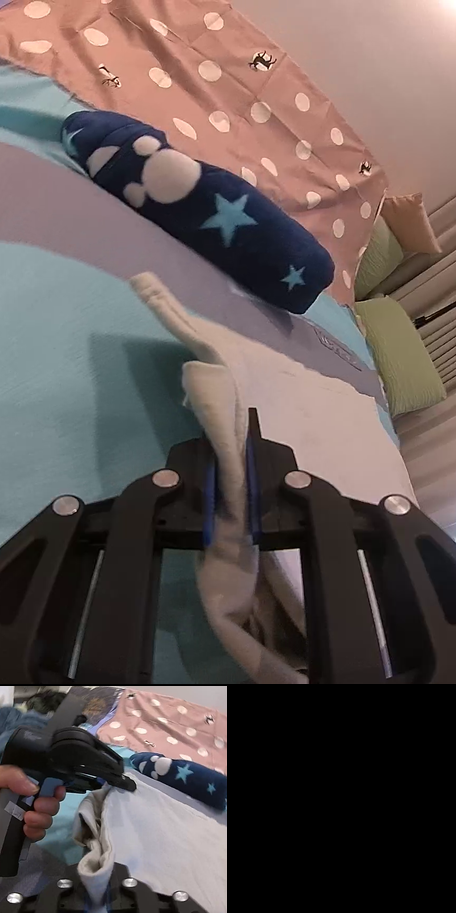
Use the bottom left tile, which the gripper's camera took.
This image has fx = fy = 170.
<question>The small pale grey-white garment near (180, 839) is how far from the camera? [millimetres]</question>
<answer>That's 247 mm.</answer>
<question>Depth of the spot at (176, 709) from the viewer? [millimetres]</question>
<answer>The camera is 970 mm from the spot at (176, 709).</answer>
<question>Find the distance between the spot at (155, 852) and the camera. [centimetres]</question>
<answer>That's 22 cm.</answer>
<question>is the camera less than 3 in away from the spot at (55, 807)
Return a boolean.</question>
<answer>false</answer>
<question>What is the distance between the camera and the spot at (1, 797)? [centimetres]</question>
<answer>It's roughly 12 cm from the lens.</answer>
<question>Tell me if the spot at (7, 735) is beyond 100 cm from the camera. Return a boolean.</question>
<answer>false</answer>
